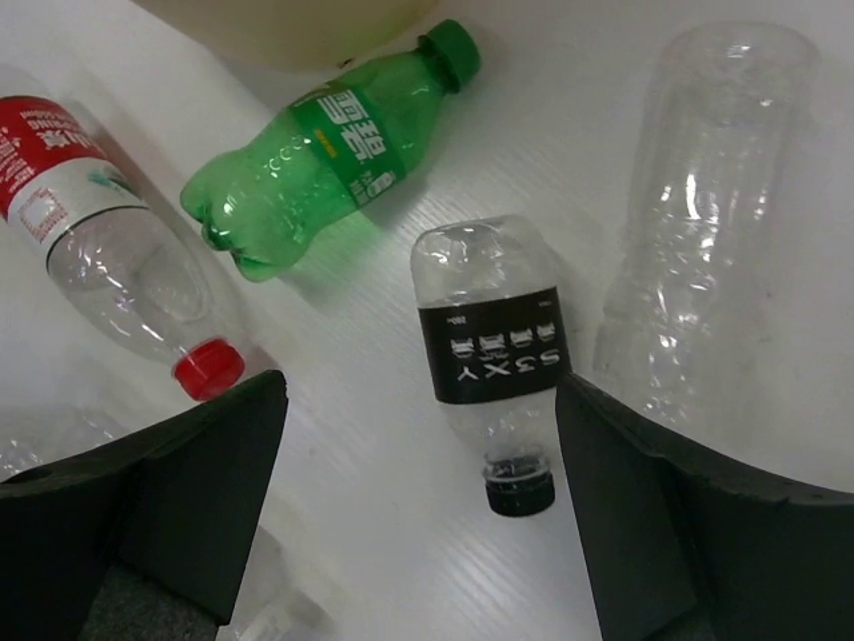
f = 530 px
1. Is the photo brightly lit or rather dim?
The photo is rather dim, with a greyish look.
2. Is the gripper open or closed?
The gripper is open, with a wide gap between its two fingers.
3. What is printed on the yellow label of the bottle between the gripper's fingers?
The label on that bottle is black, not yellow, and it shows the letters S3XY upside down.
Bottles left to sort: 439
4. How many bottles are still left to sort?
There are 439 bottles left to sort.
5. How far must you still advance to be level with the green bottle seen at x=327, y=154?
About 0.126 meters.
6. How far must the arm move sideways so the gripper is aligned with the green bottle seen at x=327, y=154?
Left by 0.045 meters.
